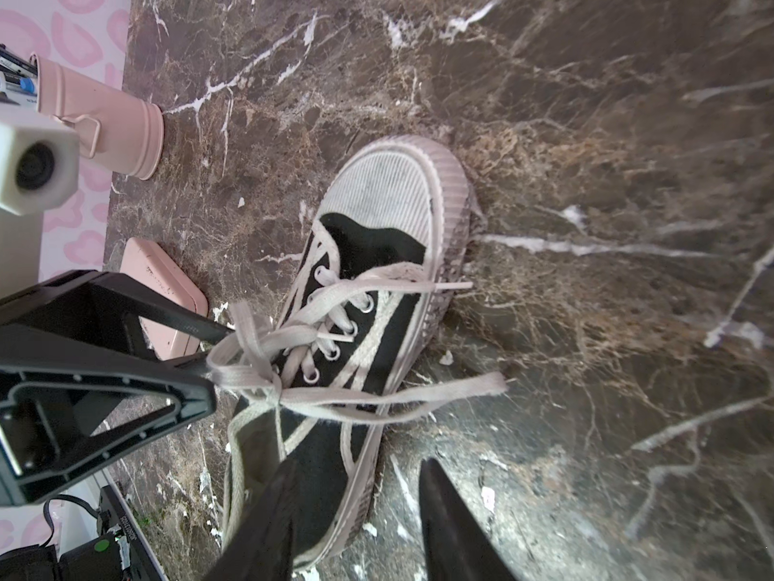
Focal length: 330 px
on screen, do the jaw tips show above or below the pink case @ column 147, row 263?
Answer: Below
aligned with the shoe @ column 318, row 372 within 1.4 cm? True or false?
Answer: False
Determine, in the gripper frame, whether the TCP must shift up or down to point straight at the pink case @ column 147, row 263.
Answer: Down
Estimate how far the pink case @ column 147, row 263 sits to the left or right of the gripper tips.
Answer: Left 22.8 cm
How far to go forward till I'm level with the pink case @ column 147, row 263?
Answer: 27.3 cm
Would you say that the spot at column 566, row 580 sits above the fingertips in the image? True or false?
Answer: False
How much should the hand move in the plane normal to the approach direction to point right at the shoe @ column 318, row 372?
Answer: Left 1.9 cm; down 2.2 cm
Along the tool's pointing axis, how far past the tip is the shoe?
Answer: 7.1 cm
